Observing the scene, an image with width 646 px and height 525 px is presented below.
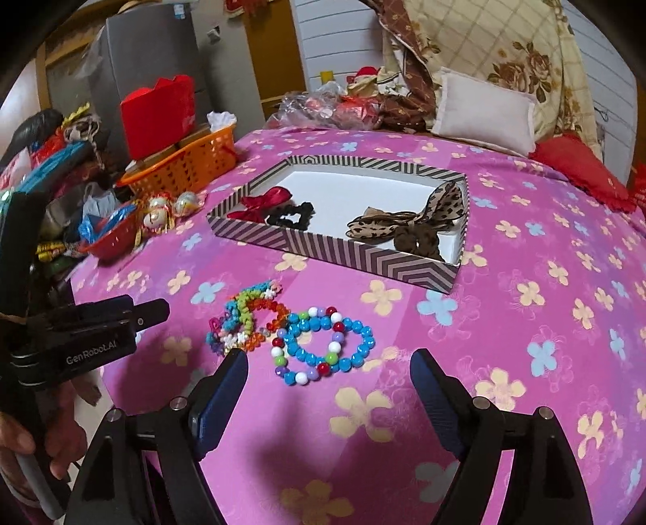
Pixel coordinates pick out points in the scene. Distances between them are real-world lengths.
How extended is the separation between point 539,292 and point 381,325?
0.185 metres

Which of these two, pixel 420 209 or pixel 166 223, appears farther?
pixel 166 223

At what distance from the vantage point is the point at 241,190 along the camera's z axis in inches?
14.17

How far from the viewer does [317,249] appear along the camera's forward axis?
0.836ft

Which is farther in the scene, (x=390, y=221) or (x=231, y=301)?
(x=390, y=221)

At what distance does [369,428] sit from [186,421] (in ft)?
0.407

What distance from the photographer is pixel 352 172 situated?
0.403 meters

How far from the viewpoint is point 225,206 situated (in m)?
0.342

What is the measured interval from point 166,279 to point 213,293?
101 millimetres

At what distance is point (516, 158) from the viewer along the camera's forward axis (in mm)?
390

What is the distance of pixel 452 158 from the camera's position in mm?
410

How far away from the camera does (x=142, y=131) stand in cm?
34.4

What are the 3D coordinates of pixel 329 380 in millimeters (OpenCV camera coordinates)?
(3, 69, 177)

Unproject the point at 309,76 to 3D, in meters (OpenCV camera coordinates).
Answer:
(-0.081, -1.099, 0.952)

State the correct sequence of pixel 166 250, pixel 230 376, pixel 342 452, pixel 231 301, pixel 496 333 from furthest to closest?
1. pixel 166 250
2. pixel 231 301
3. pixel 496 333
4. pixel 342 452
5. pixel 230 376

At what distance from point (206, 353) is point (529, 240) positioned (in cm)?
40.7

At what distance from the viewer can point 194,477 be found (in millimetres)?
41
